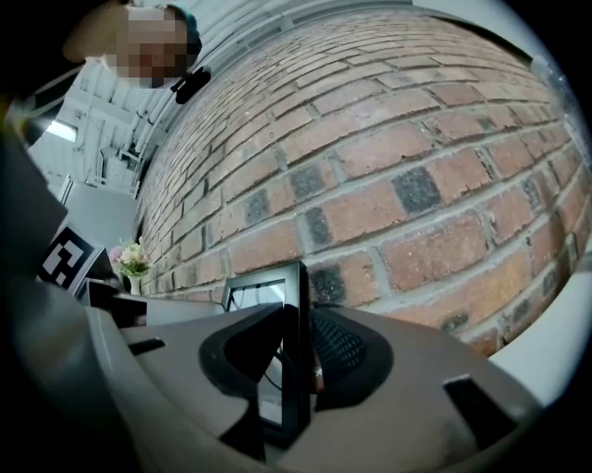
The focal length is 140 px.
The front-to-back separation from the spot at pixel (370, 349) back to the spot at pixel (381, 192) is 3.0 inches.
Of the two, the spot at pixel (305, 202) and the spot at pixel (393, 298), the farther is the spot at pixel (305, 202).
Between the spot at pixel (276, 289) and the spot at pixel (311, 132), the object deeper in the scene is the spot at pixel (311, 132).
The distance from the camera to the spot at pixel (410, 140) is 4.3 inches.
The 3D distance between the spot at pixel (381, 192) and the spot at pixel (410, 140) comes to 2.9 inches.
